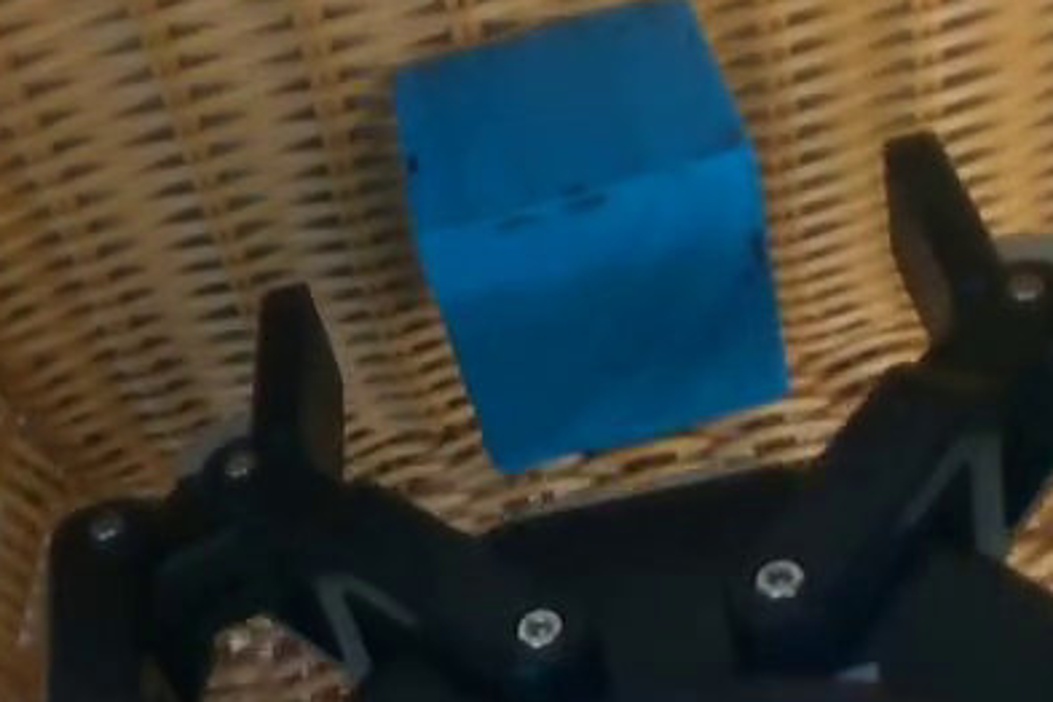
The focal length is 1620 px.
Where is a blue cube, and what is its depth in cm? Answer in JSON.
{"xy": [593, 229], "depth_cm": 24.2}
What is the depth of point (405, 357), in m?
0.317
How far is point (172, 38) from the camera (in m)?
0.270
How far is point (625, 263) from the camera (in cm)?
24.5
